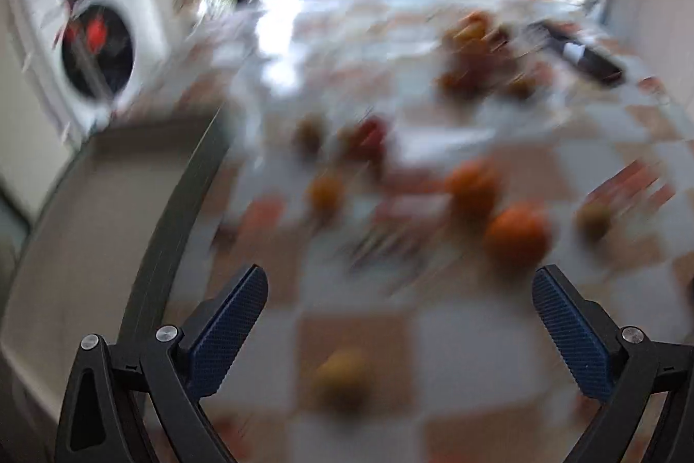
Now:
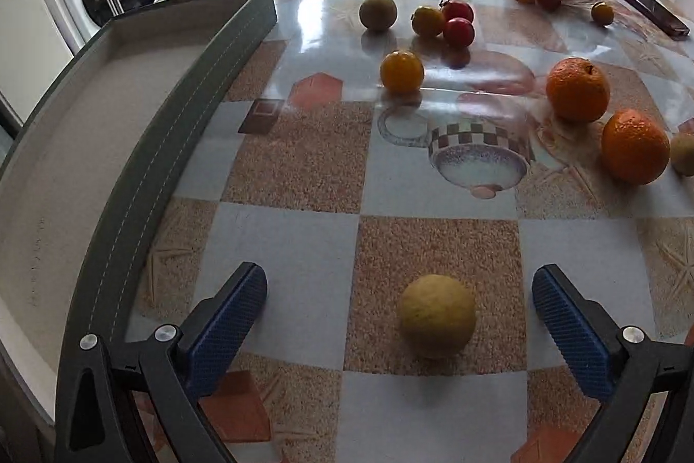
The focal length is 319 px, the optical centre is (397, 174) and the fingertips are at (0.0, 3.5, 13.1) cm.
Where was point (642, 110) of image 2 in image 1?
[542, 192]
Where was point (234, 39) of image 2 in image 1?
[199, 167]
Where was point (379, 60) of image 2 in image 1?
[310, 182]
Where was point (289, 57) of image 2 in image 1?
[241, 181]
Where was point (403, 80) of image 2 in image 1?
[326, 200]
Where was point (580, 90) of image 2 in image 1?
[467, 197]
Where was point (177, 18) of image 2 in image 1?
[149, 137]
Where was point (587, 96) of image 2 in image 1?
[474, 200]
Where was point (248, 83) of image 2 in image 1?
[212, 206]
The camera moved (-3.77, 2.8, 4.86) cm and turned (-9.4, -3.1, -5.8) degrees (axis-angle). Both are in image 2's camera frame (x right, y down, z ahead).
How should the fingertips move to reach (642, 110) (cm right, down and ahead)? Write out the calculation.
Same point in image 1: (542, 192)
Lens distortion: too large to triangulate
Depth ≈ 16.5 cm
Right of the camera ≈ 16.4 cm
Down from the camera ≈ -4.3 cm
Offset = (right, down, depth) − fingertips = (16.4, -4.3, 16.5) − (0.0, 3.5, 13.1) = (16.4, -7.8, 3.4) cm
Would closing now pinch that exact spot? no
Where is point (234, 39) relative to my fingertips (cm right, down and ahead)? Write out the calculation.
Same point in image 1: (199, 167)
Lens distortion: too large to triangulate
Depth ≈ 16.1 cm
Right of the camera ≈ -9.8 cm
Down from the camera ≈ -8.1 cm
Offset = (right, down, depth) − fingertips = (-9.8, -8.1, 16.1) − (0.0, 3.5, 13.1) = (-9.8, -11.6, 3.0) cm
Would closing now pinch that exact spot? no
